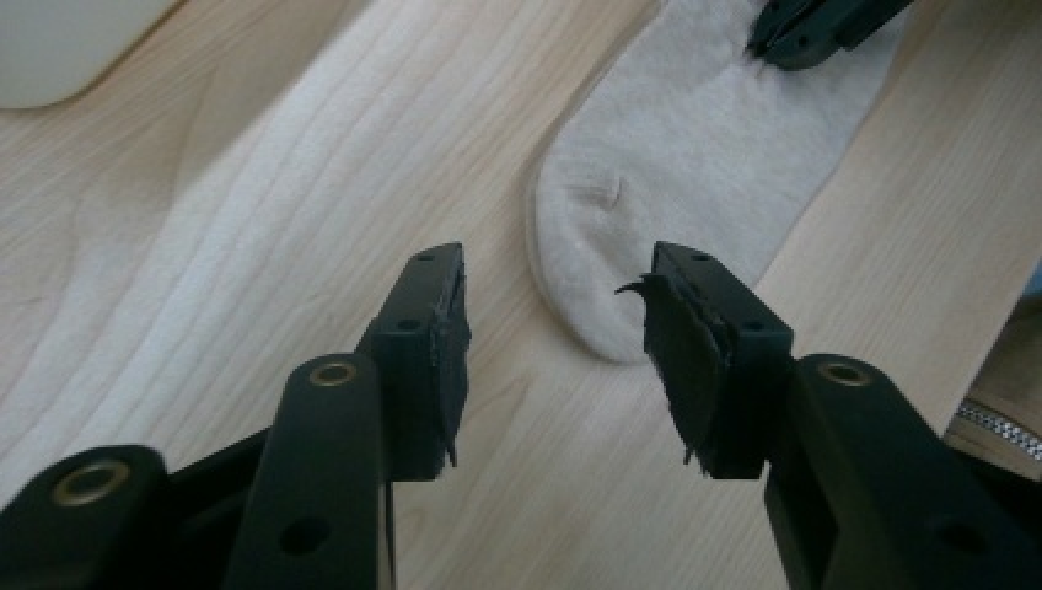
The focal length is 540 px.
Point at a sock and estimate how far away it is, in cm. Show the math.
Location: (691, 156)
Endpoints: (599, 83), (795, 218)
Size in pixels = sqrt((795 - 599)^2 + (218 - 83)^2) = 238 px
Physical size: about 8.2 cm
Depth = focal length * physical size / size in pixels = 540 * 8.2 / 238 = 18.6 cm
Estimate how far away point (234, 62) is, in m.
0.16
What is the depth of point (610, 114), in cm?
17.9
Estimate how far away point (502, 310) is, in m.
0.17
